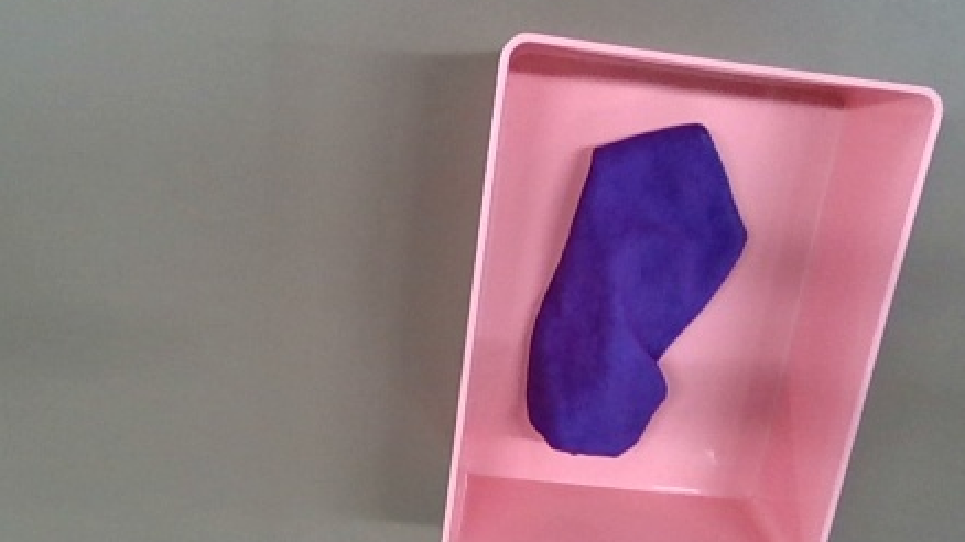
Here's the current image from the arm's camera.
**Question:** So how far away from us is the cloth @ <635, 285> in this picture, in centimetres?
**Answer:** 55.6 cm

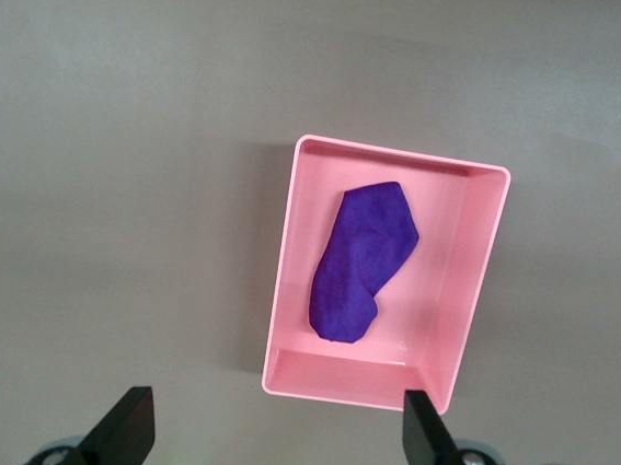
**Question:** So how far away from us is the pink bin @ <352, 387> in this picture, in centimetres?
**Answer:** 56.6 cm

